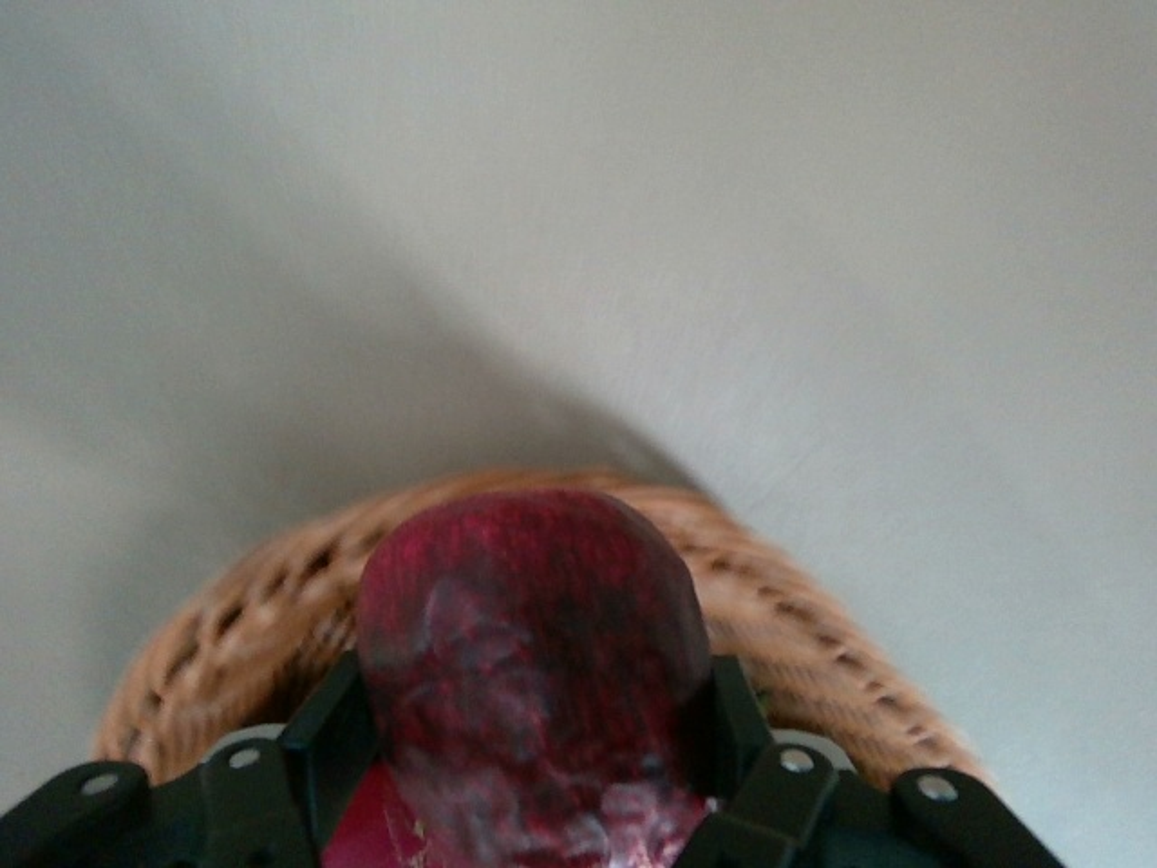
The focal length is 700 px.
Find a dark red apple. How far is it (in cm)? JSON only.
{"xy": [536, 659], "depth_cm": 12.1}
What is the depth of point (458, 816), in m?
0.12
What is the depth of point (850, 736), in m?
0.24
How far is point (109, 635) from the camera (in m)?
0.23
